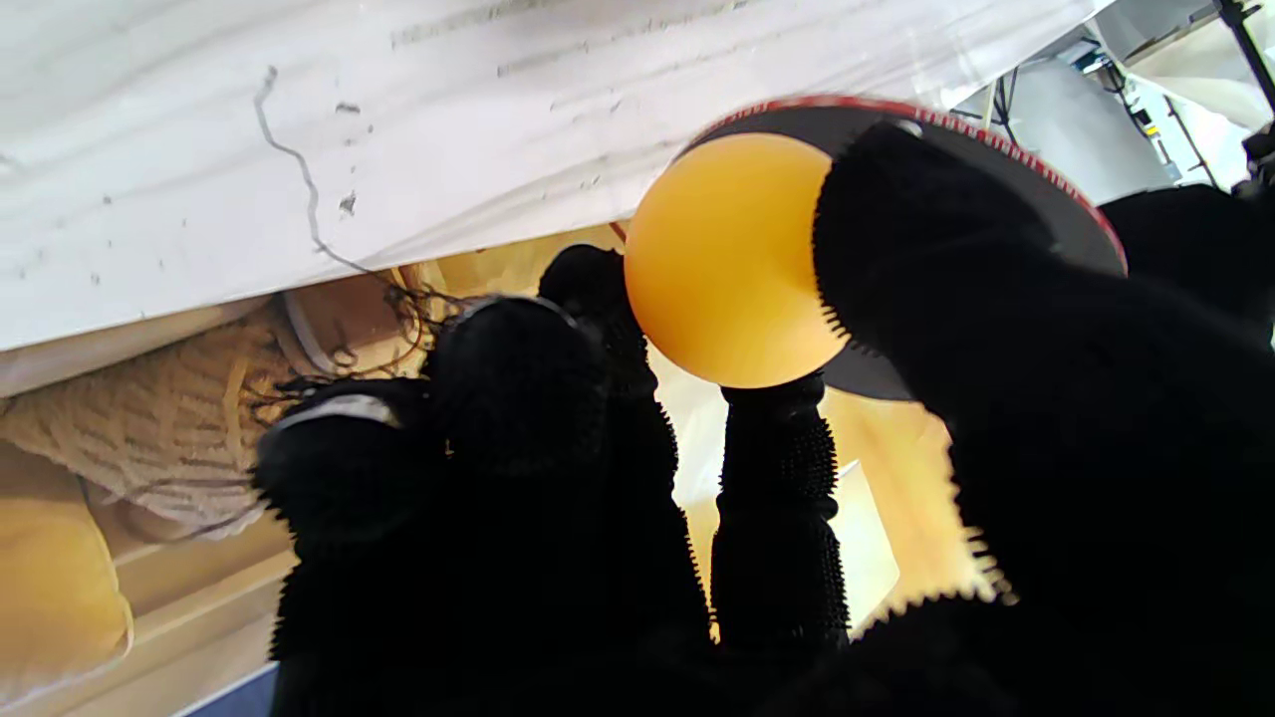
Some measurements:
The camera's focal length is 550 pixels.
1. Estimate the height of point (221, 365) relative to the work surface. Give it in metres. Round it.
0.02 m
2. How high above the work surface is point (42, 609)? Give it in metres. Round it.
0.15 m
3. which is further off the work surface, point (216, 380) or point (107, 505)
point (107, 505)
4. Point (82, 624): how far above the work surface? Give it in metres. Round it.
0.17 m
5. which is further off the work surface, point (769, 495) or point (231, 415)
point (769, 495)
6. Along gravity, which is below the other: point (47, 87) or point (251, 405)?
point (47, 87)
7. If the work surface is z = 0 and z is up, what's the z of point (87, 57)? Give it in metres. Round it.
0.00 m
